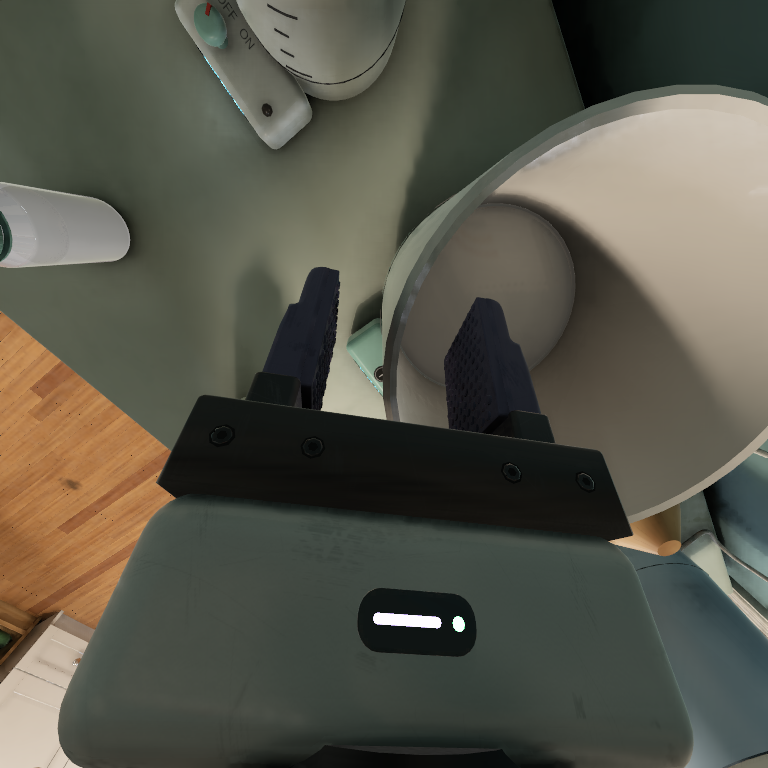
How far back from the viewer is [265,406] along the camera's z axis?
66 mm

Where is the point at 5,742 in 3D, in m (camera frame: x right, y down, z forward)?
(-1.780, 1.686, 1.453)

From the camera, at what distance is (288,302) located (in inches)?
12.30

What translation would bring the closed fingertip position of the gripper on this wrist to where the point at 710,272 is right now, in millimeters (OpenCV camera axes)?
(174, -35, 42)

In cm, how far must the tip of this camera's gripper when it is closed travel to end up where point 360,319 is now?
20.1

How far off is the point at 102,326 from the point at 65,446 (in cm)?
159.5

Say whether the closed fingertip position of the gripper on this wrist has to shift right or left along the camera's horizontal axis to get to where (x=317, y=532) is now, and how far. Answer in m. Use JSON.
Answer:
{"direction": "left", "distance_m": 0.018}

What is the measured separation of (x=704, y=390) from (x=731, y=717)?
0.37 meters

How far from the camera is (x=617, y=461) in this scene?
7.94 inches

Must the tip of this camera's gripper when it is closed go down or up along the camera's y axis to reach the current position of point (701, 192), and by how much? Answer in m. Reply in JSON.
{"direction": "up", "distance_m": 0.064}

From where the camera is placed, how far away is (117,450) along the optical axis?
1.40 m

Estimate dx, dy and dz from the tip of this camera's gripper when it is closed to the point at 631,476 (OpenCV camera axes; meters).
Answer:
(0.146, 0.083, 0.062)

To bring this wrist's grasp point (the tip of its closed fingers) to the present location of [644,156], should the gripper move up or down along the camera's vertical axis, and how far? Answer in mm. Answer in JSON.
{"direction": "up", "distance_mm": 76}

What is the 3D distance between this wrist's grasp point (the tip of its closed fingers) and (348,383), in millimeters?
230

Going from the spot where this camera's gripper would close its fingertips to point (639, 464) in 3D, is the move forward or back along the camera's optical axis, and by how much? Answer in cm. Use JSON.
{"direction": "forward", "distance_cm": 6.4}

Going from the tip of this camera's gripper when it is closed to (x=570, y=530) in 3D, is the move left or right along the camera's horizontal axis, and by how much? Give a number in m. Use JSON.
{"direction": "right", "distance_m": 0.032}

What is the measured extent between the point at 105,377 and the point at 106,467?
1529 mm

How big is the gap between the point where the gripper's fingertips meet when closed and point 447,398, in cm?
3.8

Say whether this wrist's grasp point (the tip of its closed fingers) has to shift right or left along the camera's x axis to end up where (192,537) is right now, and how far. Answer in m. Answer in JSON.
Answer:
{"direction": "left", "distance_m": 0.037}

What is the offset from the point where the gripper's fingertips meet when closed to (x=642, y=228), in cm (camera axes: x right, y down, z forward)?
(15.5, -7.0, 6.4)
